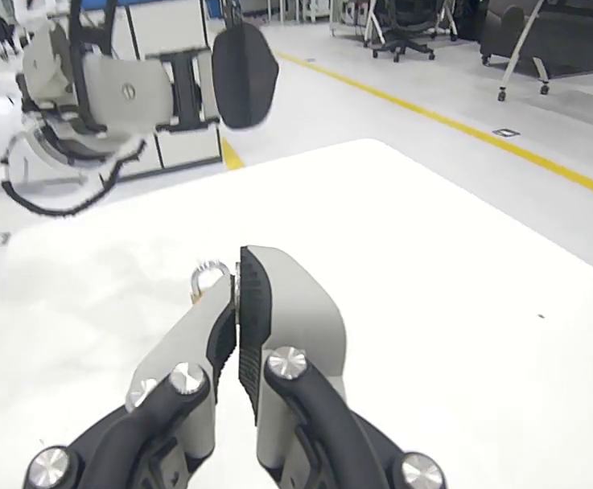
Do you think the surface at (67, 53) or the surface at (66, 147) is closer to the camera? Answer: surface at (67, 53)
How far is the surface at (113, 393) located from the surface at (159, 174) in m? No need to be exact. Leave out the unit. Answer: 2.3
closer one? the surface at (564, 231) / the surface at (159, 174) Answer: surface at (564, 231)
What's the distance to the surface at (298, 116) from the camera position in m? No need to be exact. Leave out the unit. Answer: 3.2
Determine whether the surface at (575, 192) is located at a distance greater than 4 m from the camera. Answer: no
Give me the depth of the surface at (113, 393). Measure in m. No need to be exact. Leave out the unit. Answer: 0.3
